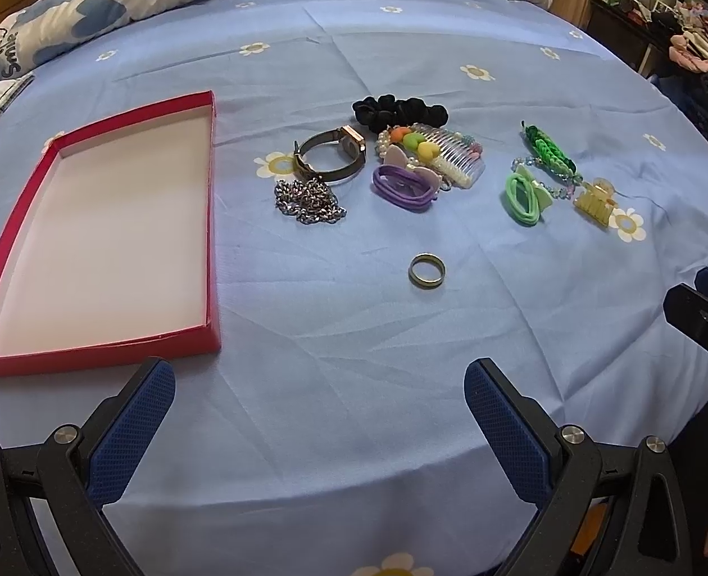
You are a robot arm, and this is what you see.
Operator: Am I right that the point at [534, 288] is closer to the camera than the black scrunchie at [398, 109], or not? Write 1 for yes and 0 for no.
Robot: 1
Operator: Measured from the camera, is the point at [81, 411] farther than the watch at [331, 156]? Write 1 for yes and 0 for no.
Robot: 0
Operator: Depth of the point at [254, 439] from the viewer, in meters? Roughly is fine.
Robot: 0.16 m
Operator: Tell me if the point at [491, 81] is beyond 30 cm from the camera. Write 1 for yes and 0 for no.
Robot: 1
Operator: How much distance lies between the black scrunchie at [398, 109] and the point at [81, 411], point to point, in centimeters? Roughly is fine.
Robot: 34 cm
